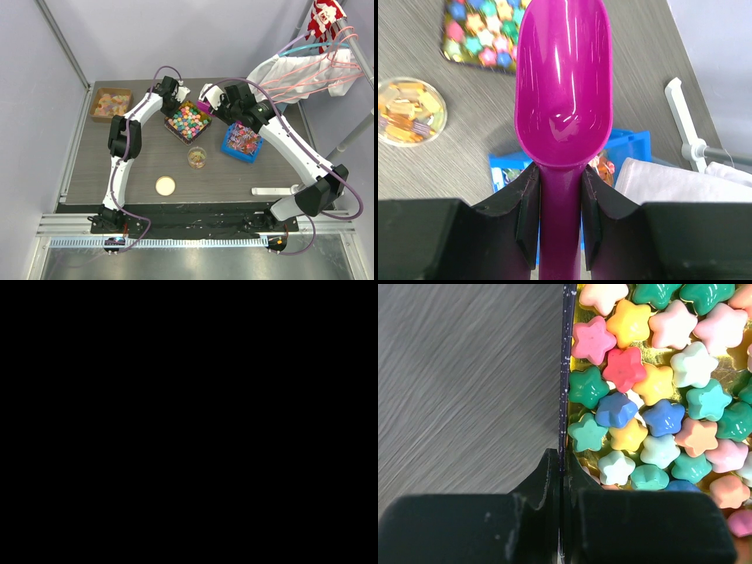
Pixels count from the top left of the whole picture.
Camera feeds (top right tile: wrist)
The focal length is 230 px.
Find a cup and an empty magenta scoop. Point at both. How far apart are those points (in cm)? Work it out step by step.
Cup: pixel (442, 111), depth ≈ 31.5 cm
Empty magenta scoop: pixel (562, 76), depth ≈ 13.5 cm
Gap across the image ≈ 16.9 cm
Depth gap = 31.5 - 13.5 = 18.0 cm
Straight-line distance = √(gap across the image² + depth gap²) = √(16.9² + 18.0²) = 24.7 cm
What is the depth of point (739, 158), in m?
0.46
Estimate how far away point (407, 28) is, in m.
0.30
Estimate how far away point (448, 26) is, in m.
0.32
